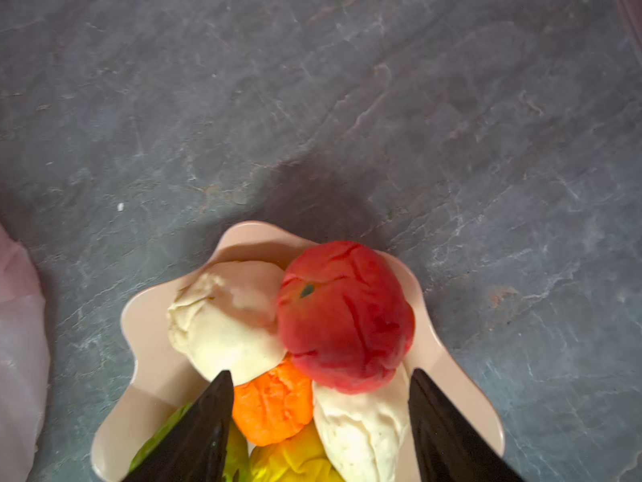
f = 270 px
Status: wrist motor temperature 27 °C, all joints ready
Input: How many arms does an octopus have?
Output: eight
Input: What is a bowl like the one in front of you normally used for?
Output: holding food
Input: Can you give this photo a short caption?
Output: A wavy-edged bowl of colourful, wrinkled fruit- or vegetable-like items sits on a grey marbled surface.
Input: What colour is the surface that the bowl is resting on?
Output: dark grey
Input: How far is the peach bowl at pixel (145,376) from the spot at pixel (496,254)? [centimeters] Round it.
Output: 28
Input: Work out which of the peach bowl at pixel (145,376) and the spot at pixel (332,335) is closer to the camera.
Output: spot at pixel (332,335)
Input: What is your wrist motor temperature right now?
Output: 27 °C
